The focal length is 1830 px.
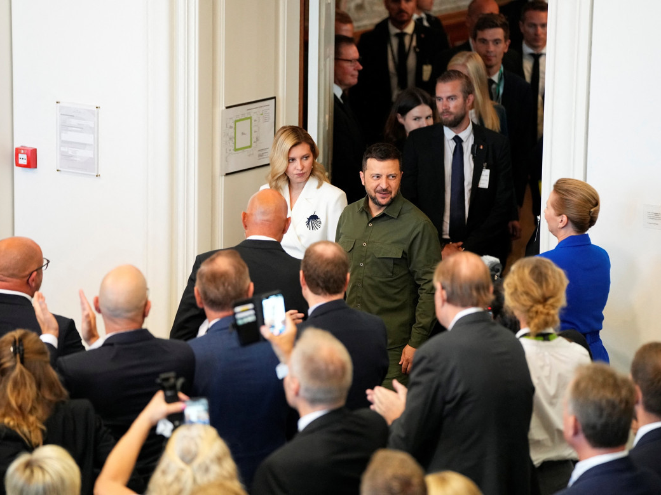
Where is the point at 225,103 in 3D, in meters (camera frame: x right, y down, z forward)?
(-0.62, -0.85, 10.77)

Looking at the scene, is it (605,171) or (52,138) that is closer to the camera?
(605,171)

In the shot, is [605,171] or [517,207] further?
[517,207]

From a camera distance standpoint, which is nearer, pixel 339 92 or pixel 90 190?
pixel 90 190

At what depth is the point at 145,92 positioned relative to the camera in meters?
10.7

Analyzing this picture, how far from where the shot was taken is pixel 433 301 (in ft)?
30.2

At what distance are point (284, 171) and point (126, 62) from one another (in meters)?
1.34

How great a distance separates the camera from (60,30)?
442 inches

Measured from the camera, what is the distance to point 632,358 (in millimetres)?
8951

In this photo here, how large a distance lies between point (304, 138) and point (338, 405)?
5.08m

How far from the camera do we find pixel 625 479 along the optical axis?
4.89m

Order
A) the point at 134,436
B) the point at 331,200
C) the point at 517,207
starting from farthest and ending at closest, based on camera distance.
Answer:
the point at 517,207
the point at 331,200
the point at 134,436

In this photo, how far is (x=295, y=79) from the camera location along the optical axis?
38.8 ft

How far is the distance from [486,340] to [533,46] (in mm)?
7655

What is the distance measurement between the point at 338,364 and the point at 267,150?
21.4 ft

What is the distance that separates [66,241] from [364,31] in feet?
11.1

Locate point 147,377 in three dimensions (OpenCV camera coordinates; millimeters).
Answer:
(-602, 431, 6048)

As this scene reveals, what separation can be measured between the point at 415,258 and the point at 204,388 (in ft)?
10.3

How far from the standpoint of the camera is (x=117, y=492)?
5.33 metres

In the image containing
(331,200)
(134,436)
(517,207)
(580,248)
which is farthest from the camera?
(517,207)

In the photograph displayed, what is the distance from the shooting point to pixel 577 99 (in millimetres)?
8951

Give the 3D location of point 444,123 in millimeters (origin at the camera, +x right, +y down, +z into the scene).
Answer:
(742, -808, 11921)

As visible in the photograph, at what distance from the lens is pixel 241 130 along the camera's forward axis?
1109 centimetres
